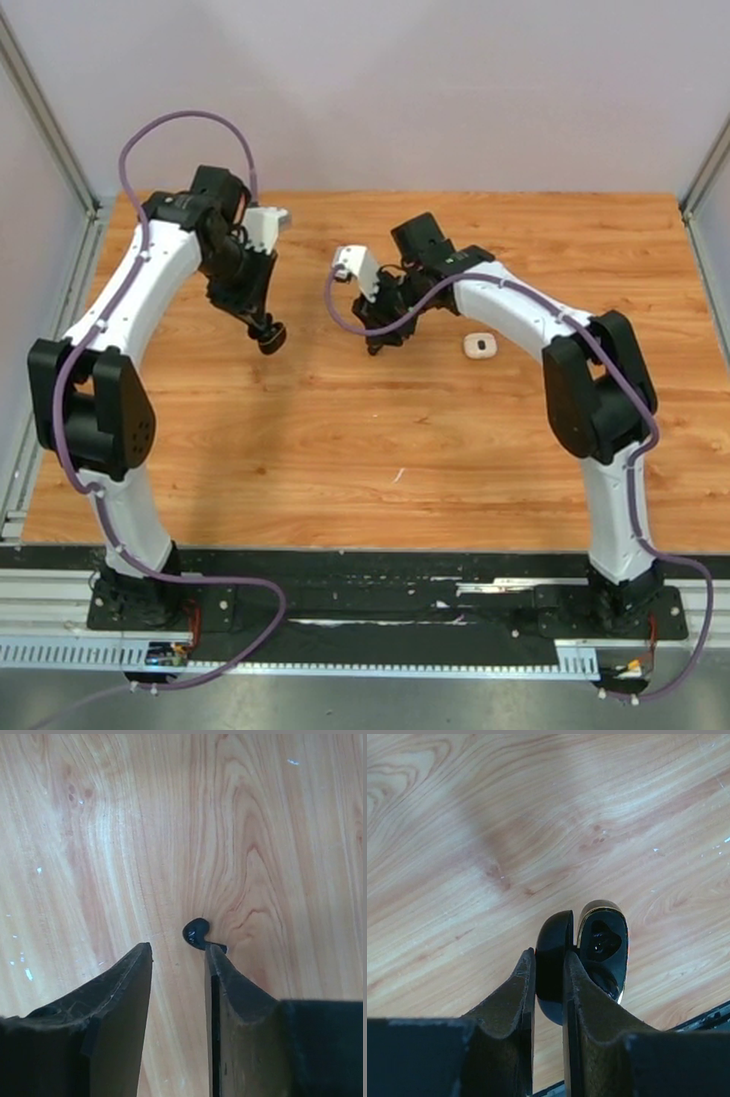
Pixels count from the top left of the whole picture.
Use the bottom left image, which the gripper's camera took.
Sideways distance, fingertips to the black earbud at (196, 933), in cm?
1.2cm to the right.
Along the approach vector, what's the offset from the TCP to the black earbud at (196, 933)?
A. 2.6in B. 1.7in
B. 1.7in
